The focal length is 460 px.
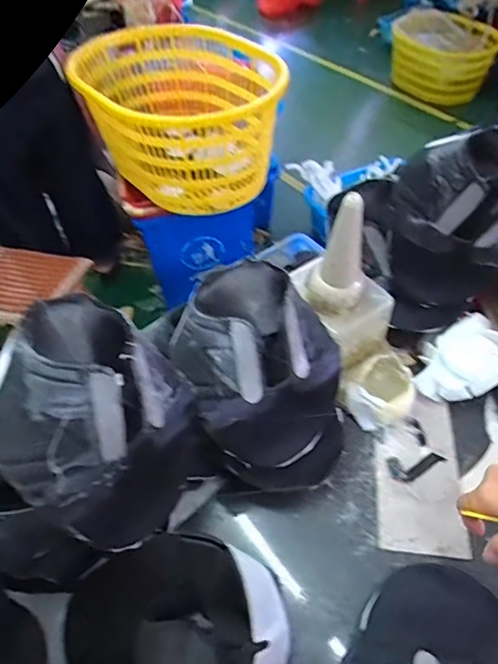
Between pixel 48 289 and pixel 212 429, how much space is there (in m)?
0.805

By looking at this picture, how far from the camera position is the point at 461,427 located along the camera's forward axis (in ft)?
1.887

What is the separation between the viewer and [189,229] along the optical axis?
141.8 cm

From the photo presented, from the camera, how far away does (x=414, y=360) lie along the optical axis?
24.85 inches

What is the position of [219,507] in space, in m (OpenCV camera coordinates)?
(-0.034, 0.200, 0.526)

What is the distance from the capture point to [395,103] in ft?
8.382

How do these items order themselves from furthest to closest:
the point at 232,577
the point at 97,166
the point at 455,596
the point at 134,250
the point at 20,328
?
the point at 134,250
the point at 97,166
the point at 455,596
the point at 232,577
the point at 20,328

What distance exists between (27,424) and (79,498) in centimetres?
6.8

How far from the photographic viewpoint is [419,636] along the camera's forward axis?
1.369 feet

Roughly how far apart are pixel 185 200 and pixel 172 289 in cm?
40.9

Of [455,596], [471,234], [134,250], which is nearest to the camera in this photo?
[455,596]

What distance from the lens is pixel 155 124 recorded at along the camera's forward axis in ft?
3.365

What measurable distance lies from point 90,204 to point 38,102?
392 mm

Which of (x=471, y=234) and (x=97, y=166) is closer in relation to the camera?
(x=471, y=234)

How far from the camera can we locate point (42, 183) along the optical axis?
1.481 metres

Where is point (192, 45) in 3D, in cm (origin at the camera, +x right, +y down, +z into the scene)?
(-16.8, -84.5, 136.2)

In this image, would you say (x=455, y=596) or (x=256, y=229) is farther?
(x=256, y=229)

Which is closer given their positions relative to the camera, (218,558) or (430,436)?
(218,558)

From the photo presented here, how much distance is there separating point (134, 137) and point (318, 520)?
0.920 metres

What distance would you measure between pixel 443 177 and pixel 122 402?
0.403m

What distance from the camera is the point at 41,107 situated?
134.9cm

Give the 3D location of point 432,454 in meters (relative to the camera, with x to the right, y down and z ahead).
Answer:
(0.217, 0.144, 0.546)

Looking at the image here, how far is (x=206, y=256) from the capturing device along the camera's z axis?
1478mm
